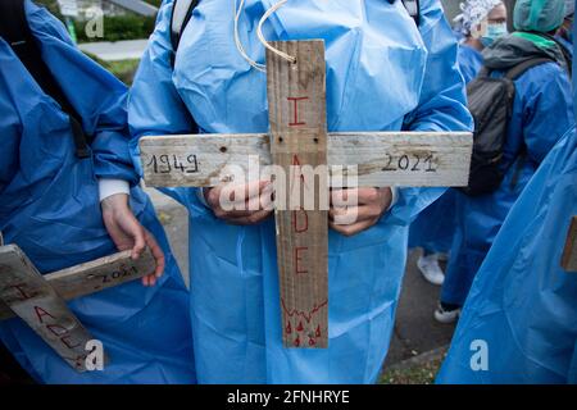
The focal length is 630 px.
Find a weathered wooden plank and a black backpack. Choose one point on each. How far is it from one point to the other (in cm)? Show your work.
Weathered wooden plank: pixel (342, 153), depth ≈ 102.6 cm
Black backpack: pixel (493, 126), depth ≈ 205.4 cm
Offset in the image plane ≈ 60.8 cm
Depth offset = 205.4 - 102.6 = 102.8 cm
Total distance = √(offset in the image plane² + depth offset²) = √(60.8² + 102.8²) = 119.4 cm
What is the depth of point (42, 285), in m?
1.31
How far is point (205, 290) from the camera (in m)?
1.41
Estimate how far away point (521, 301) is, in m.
1.41
